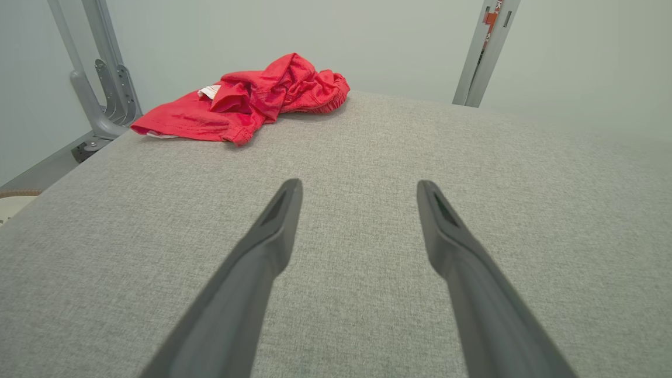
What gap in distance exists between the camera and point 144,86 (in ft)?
2.912

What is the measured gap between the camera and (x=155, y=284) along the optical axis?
19.2cm

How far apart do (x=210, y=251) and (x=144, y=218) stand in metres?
0.069

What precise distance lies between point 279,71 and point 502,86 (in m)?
0.638

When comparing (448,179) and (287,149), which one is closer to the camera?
(448,179)

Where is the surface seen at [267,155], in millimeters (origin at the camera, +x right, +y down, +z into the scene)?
(-69, -35, 297)

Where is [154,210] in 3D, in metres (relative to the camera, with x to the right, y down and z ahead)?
(-0.146, 0.017, 0.236)

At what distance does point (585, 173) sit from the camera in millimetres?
303

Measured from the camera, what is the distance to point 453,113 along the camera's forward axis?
0.418 metres

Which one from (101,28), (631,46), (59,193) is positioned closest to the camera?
(59,193)

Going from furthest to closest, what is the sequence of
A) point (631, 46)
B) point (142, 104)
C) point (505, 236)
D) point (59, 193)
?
point (142, 104)
point (631, 46)
point (59, 193)
point (505, 236)

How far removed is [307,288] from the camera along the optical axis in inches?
7.64

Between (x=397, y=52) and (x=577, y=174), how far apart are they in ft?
1.746

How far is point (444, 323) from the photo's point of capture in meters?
0.182

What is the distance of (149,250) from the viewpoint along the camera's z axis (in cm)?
20.9

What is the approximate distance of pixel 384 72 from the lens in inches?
29.02

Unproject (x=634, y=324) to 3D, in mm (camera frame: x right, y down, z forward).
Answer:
(208, 96, 181)

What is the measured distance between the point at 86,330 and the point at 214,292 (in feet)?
0.560

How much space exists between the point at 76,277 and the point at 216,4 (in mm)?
744

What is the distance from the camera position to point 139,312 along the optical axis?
0.589ft

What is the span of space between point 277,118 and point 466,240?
324 mm

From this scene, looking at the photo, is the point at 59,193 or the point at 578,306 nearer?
the point at 578,306
